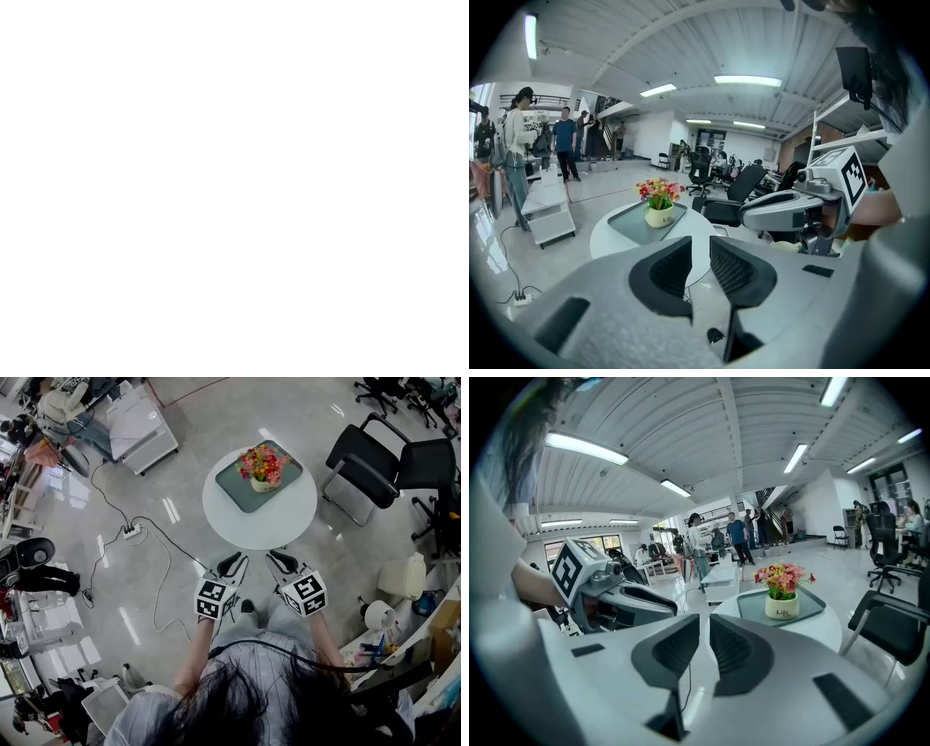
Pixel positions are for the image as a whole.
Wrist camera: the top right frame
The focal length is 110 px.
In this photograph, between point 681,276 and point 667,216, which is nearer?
point 681,276

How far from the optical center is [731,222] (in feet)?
3.29

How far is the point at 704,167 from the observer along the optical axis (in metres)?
2.44

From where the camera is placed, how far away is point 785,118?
9.528 ft

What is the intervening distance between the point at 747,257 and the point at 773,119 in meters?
4.95

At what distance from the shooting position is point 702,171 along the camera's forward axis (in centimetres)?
249.0

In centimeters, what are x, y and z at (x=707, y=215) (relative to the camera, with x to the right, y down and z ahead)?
(6.8, 31.9, 102.2)

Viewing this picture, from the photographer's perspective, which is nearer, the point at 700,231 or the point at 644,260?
the point at 644,260

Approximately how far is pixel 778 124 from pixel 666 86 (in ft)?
13.85

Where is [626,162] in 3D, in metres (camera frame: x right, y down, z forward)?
(-2.875, -0.803, 3.785)

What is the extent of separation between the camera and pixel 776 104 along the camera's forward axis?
7.681ft

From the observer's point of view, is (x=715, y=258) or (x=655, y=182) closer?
(x=715, y=258)

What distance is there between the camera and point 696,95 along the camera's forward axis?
295.7 centimetres

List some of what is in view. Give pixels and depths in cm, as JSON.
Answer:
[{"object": "flower", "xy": [660, 201], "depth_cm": 39.3}]

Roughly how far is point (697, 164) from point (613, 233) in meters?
2.25

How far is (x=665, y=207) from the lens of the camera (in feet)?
1.38

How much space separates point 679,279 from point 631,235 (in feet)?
1.18

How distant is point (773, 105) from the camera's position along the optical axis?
246.9 cm
